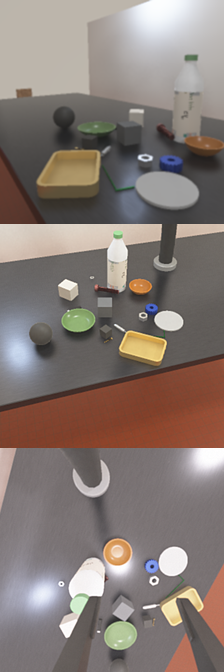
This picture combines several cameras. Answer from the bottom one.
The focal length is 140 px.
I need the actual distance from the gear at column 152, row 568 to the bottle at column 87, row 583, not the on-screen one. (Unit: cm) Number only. 23.2
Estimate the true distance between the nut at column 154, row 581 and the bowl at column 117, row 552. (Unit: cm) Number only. 14.9
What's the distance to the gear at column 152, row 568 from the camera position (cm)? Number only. 41.5
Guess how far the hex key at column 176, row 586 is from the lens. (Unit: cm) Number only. 44.2
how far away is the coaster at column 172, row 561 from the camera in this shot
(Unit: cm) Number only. 42.2
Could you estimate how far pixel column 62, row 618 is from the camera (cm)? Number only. 45.5
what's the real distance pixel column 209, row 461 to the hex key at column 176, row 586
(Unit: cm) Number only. 36.8
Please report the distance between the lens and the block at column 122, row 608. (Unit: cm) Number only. 40.4
